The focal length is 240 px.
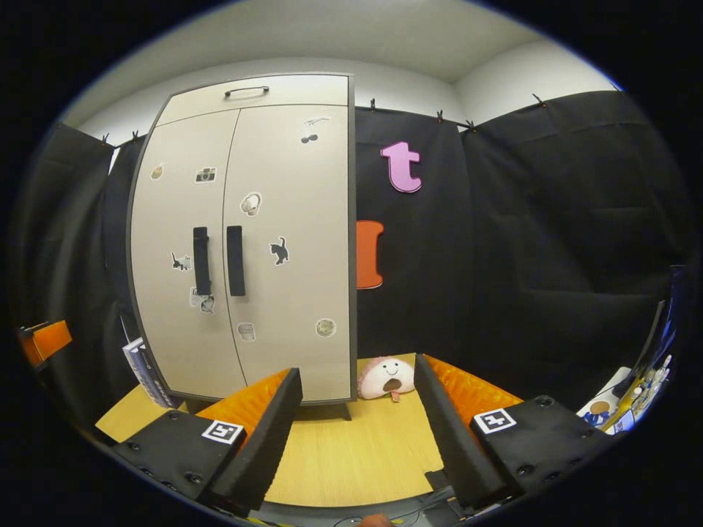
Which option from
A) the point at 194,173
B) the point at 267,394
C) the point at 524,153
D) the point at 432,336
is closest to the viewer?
the point at 267,394

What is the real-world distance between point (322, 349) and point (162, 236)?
0.475 m

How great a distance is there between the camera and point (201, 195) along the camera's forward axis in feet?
1.347

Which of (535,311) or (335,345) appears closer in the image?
(335,345)

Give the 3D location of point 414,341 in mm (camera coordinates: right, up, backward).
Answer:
(317, -445, -1093)

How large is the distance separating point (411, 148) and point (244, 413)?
4.067 feet

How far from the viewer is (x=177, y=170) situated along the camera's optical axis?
1.276 ft

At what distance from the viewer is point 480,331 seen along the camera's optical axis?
39.57 inches

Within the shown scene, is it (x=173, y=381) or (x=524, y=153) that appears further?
(x=524, y=153)

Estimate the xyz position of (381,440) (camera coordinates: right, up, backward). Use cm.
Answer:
(8.4, -55.9, -46.9)

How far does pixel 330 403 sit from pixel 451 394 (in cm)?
55.5

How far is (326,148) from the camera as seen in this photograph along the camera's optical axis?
0.456m

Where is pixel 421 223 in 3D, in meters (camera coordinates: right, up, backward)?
(0.326, 0.212, -1.046)

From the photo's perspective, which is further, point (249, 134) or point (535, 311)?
point (535, 311)

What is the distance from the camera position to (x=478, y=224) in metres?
1.039

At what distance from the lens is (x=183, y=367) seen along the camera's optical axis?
1.414 feet

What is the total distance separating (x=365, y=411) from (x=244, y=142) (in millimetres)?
925

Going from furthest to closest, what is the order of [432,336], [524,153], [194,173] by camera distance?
[432,336] > [524,153] > [194,173]

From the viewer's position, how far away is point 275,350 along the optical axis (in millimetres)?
479

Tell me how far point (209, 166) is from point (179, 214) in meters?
0.138

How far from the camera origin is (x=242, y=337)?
46.0 cm

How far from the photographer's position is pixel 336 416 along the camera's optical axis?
59.4 centimetres

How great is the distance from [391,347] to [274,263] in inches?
34.17
